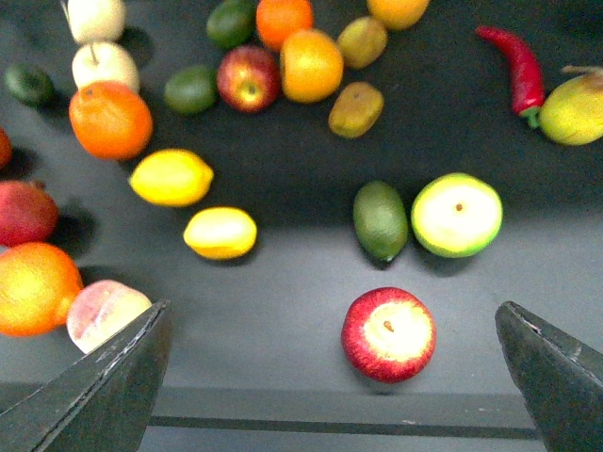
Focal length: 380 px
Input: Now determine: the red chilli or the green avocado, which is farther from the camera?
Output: The red chilli is farther.
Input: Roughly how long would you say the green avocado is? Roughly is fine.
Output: 4 in end to end.
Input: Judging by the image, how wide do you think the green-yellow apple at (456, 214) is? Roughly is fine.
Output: I'd estimate 3 in.
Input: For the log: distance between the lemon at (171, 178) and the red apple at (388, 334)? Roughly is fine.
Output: Roughly 11 in.
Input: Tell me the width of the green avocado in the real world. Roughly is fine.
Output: It measures about 2 in.
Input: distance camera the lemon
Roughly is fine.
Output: Roughly 17 in from the viewpoint.
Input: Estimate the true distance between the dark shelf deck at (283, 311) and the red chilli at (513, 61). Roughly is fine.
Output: Close to 16 in.
